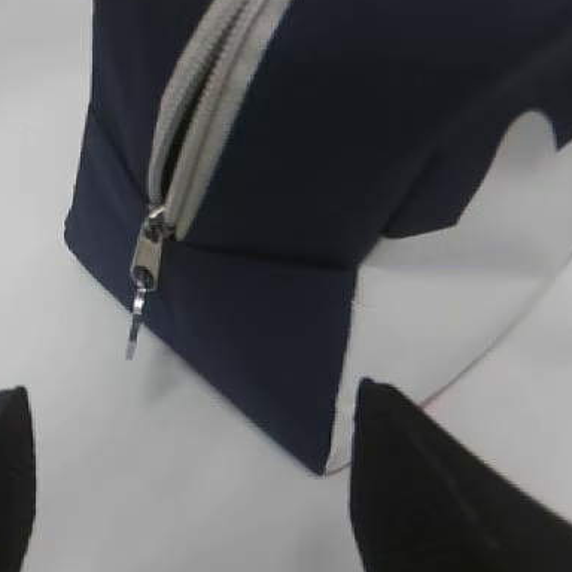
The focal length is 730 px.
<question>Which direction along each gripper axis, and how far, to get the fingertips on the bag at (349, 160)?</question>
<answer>right 3.5 centimetres / up 3.2 centimetres / forward 5.6 centimetres</answer>
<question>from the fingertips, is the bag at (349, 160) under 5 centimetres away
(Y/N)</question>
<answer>N</answer>
